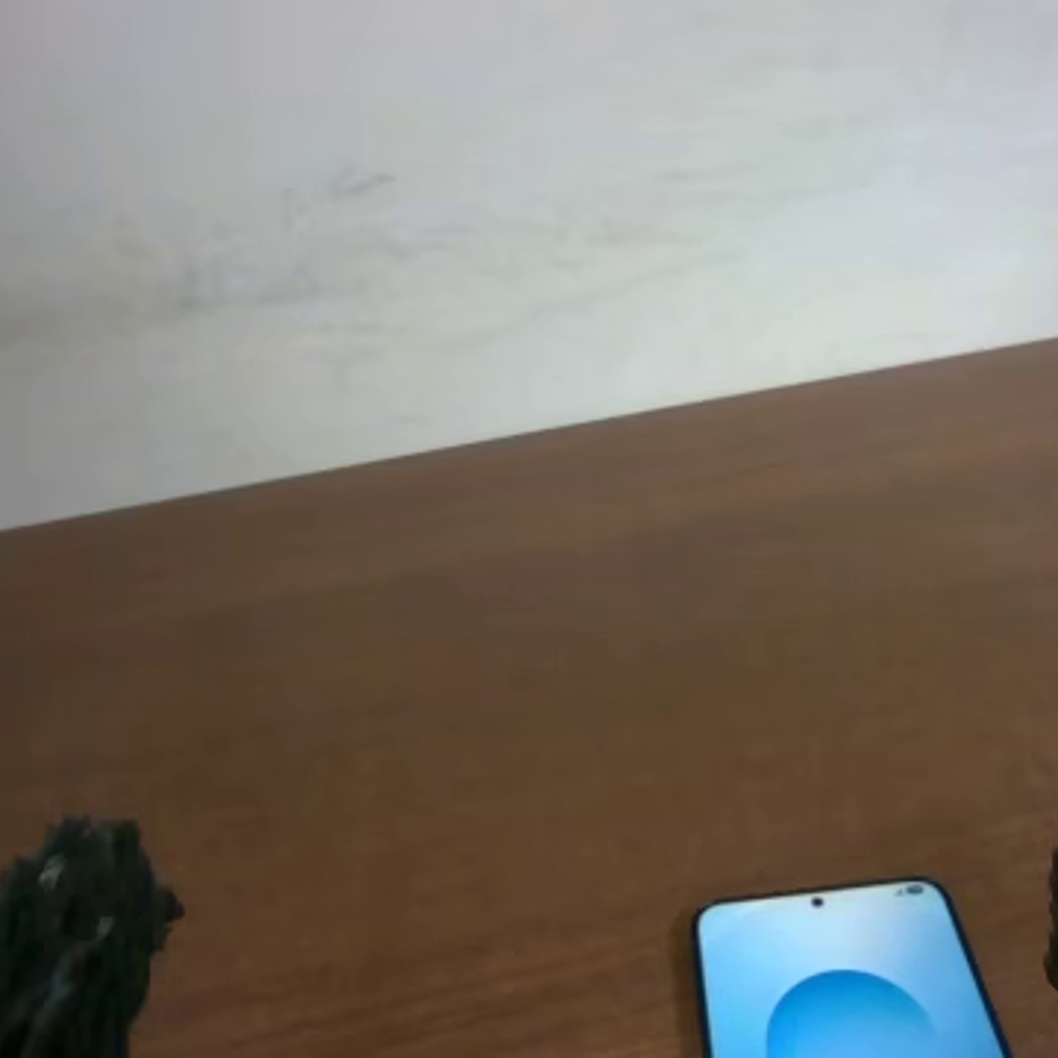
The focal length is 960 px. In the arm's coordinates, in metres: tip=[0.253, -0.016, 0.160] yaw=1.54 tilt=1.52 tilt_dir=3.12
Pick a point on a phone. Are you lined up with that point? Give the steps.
Phone: pixel (839, 980)
Where the gripper would land if it went straight down: below the picture
Gap right in the picture ≈ 0.042 m
Gap up in the picture ≈ 0.101 m
Picture right, in the arm's axes = (cos(yaw), sin(yaw)) = (cos(1.54), sin(1.54)) = (0.031, 1.000)
Picture up, in the arm's axes = (-sin(yaw), cos(yaw)) = (-1.000, 0.031)
Move = gap right × picture right + gap up × picture up = 0.042 × (0.031, 1.000) + 0.101 × (-1.000, 0.031) = (-0.100, 0.045) m
Target = tip + move = (0.253, -0.016) + (-0.100, 0.045) = (0.153, 0.029) m
Distance to move = √((-0.100)² + 0.045²) = 0.110 m
Lined up (within 0.02 m)? 0.110 ≥ 0.02, so no
